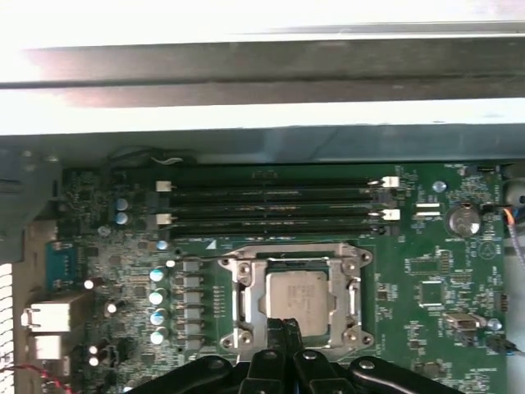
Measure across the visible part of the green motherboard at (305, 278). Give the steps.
Real size ≈ 30.4 cm
Edge pixels: (47, 278), (502, 278)
Size in pixels = 502 - 47 = 455 px
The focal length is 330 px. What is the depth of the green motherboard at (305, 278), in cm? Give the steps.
Distance = focal length × real size / size in pixels = 330 × 30.4 / 455 = 22.0 cm
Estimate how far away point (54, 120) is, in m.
0.070
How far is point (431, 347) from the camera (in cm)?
21.8
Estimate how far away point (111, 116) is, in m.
0.070
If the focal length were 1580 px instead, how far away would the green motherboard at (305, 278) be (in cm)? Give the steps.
Distance = focal length × real size / size in pixels = 1580 × 30.4 / 455 = 105.6 cm
